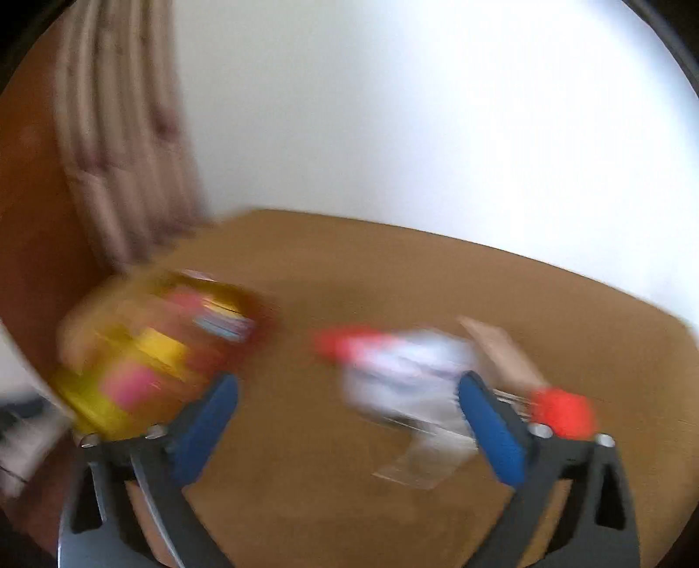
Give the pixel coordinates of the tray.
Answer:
[88,406]

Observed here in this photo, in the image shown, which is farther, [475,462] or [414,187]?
[414,187]

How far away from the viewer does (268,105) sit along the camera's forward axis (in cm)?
49.3

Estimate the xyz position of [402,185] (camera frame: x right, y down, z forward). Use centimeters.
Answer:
(8.8, -21.2, 47.2)

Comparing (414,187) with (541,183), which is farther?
(414,187)

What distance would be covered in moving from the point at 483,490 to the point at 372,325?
156 millimetres

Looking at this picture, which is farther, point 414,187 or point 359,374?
point 414,187

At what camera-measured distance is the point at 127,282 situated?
1.225ft

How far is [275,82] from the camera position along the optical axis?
0.445m

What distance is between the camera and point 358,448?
145 millimetres

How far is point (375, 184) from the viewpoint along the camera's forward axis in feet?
1.636

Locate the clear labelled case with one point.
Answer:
(406, 372)

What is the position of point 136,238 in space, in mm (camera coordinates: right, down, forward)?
(-717, -194, 653)

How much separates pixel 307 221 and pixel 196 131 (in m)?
0.651

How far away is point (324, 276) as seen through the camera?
11.91 inches

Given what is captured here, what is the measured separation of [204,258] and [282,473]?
367 millimetres

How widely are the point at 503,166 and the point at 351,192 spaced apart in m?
0.311

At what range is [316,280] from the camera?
0.974ft

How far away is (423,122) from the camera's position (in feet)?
1.232
